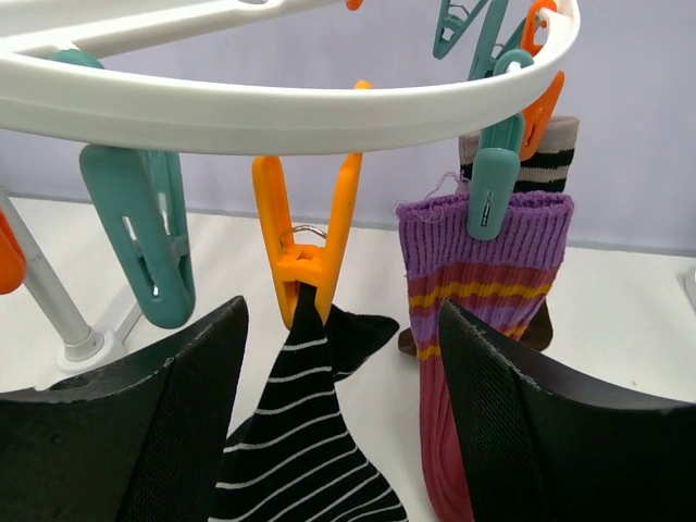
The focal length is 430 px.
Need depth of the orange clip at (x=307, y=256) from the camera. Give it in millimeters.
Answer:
137 millimeters
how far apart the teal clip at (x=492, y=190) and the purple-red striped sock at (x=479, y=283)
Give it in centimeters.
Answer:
5.3 centimeters
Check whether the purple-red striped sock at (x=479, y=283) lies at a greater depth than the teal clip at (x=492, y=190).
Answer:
yes
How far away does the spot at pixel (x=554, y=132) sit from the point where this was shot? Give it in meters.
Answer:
0.197 meters
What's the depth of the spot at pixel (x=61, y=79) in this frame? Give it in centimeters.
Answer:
8.9 centimeters
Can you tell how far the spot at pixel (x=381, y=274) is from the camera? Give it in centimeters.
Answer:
51.7 centimeters
